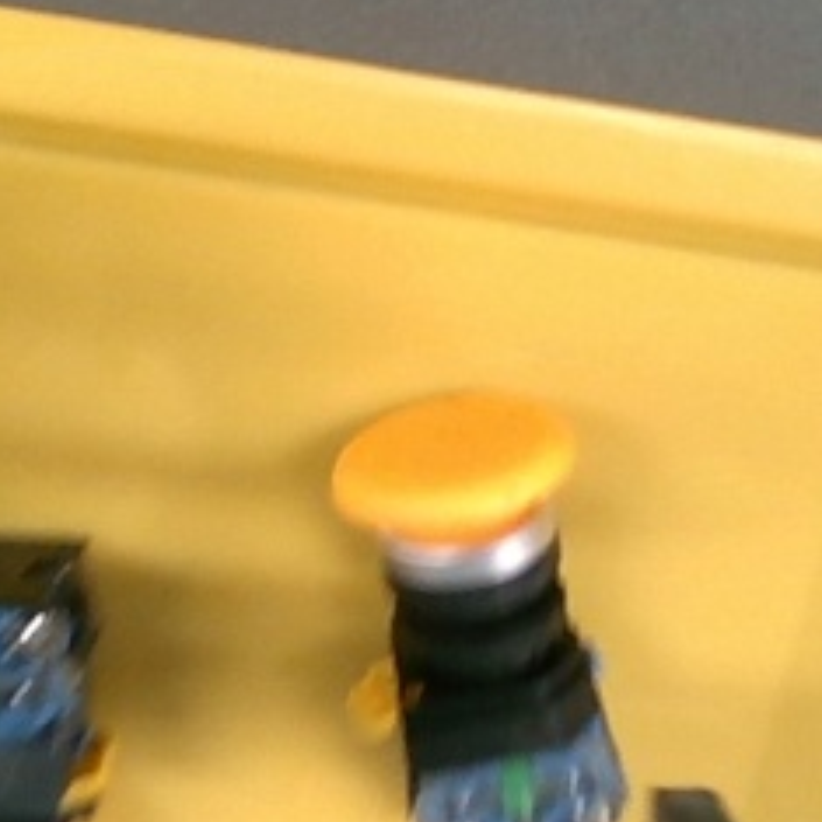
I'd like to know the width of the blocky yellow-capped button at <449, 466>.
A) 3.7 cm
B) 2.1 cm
A) 3.7 cm
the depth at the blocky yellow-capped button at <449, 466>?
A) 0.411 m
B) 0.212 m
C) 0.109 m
B) 0.212 m
